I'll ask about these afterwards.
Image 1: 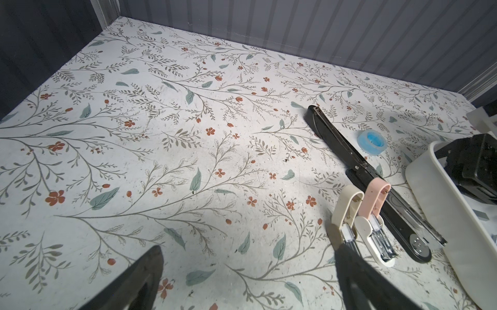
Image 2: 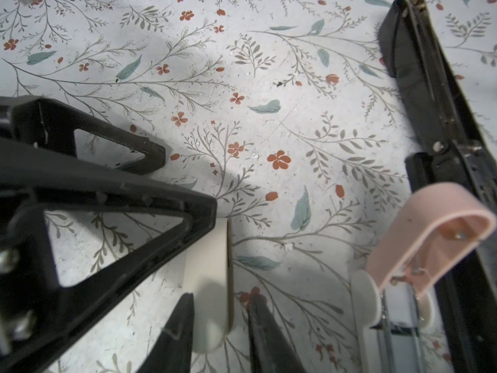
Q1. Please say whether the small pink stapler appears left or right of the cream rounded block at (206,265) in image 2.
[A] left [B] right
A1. B

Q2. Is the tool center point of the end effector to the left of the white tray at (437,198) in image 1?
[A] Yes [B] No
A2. A

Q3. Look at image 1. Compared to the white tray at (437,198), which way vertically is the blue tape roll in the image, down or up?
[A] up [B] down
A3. A

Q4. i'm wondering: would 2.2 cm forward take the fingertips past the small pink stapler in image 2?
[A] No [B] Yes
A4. B

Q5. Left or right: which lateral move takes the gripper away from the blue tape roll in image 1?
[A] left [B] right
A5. A

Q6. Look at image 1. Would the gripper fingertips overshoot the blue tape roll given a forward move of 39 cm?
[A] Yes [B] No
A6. A

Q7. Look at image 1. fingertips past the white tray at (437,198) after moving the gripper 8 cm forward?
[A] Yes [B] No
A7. B

